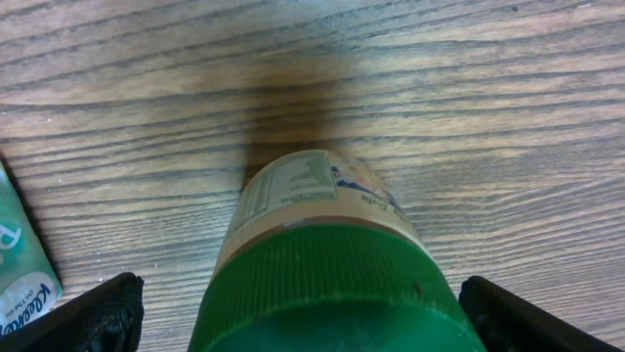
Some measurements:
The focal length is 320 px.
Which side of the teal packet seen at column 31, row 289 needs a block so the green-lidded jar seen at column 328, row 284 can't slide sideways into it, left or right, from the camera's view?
right
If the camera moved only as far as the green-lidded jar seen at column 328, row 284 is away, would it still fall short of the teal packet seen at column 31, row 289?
yes
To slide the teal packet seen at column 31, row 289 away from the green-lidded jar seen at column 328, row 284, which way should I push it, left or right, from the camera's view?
left
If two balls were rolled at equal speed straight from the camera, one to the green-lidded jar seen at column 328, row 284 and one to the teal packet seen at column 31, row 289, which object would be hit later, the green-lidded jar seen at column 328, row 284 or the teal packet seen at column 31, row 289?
the teal packet
